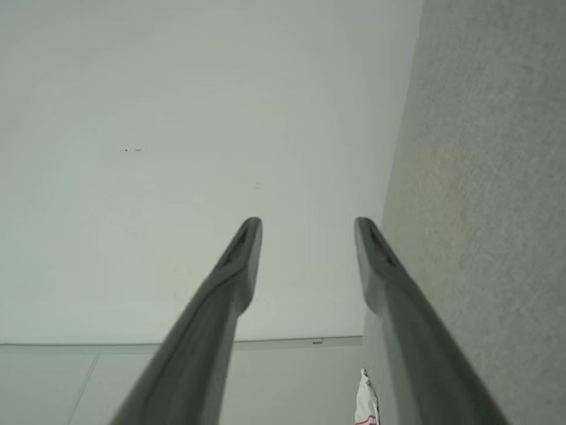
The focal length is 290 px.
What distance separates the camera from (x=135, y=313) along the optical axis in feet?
3.251

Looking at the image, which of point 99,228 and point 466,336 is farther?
point 99,228

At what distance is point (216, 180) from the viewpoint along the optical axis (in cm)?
66.4

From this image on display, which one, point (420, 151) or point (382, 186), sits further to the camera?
point (382, 186)

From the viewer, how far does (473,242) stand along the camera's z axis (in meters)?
0.199

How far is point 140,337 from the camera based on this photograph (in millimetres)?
1085

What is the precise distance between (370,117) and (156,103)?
1.361ft

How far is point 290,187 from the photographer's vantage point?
66.1 centimetres

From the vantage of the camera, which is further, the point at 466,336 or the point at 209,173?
the point at 209,173

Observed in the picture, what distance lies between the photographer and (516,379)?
16.2 centimetres

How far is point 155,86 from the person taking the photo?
1.797ft

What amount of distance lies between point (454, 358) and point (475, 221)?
0.173 meters

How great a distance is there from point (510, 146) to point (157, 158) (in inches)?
24.93

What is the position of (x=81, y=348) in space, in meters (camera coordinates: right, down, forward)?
(-0.671, 0.453, 0.986)

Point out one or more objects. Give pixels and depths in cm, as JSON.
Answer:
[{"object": "garment", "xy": [365, 404], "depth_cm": 56.9}]

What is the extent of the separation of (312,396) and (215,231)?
619mm

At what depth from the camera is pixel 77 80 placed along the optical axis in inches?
21.60

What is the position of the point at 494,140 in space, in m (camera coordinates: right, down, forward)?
(0.136, -0.046, 0.173)
